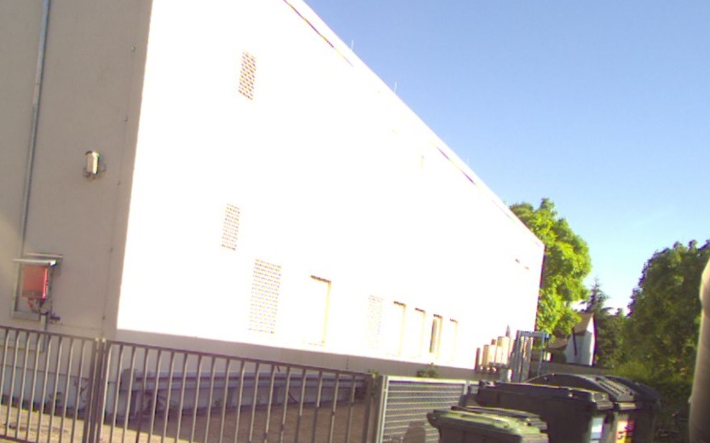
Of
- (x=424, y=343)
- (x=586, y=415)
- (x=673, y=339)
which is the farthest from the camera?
(x=673, y=339)

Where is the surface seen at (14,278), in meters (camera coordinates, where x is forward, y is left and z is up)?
(13.54, 5.75, -0.86)

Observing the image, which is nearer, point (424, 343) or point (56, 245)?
point (56, 245)

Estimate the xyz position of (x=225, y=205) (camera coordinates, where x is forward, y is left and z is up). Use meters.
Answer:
(15.76, 2.44, 0.30)

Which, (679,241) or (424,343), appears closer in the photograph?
(424,343)

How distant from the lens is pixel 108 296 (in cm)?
1284

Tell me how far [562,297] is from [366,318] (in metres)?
43.6

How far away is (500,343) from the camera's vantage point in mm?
38662

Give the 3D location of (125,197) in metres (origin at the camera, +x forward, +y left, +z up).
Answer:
(13.02, 3.60, 0.41)

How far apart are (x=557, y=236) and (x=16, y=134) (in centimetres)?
5498

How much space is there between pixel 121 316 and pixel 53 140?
3205 mm

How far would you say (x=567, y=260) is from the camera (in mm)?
58023

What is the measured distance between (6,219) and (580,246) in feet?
177

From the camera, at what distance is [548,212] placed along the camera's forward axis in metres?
64.9

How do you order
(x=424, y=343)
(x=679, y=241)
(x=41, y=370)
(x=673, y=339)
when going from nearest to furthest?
(x=41, y=370)
(x=424, y=343)
(x=673, y=339)
(x=679, y=241)

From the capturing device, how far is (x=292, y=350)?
1887 centimetres

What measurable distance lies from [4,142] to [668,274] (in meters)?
33.3

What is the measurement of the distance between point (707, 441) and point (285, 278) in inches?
329

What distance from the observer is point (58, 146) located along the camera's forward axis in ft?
44.7

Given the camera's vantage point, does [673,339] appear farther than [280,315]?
Yes

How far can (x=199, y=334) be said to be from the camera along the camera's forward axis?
1495cm

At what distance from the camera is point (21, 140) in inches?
549

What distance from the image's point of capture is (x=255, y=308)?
1706 cm
